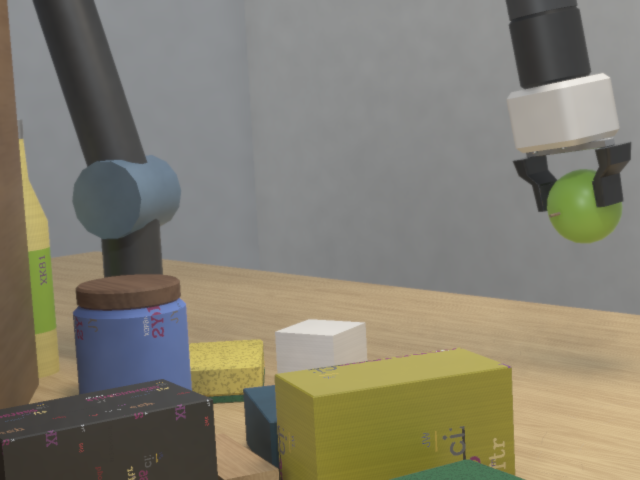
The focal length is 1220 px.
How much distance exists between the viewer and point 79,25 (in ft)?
3.693

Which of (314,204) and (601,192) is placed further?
(314,204)

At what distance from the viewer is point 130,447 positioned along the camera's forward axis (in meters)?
0.648

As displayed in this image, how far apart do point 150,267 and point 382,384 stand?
1.586 ft

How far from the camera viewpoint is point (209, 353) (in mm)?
1022

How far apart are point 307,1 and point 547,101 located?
321.2 centimetres

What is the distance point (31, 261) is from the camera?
1.085 metres

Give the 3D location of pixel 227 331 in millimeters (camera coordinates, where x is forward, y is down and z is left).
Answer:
(1265, 95, 96)

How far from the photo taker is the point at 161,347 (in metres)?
0.897

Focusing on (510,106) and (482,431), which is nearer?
(482,431)

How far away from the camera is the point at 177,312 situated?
0.909 meters

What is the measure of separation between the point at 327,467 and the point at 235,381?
28.9 cm

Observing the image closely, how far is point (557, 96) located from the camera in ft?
3.137

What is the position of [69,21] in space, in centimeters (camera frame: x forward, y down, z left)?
(112.3, -20.1, 23.0)

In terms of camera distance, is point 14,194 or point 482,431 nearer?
point 482,431

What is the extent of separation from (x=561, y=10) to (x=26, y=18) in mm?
3224

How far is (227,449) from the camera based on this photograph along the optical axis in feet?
2.523
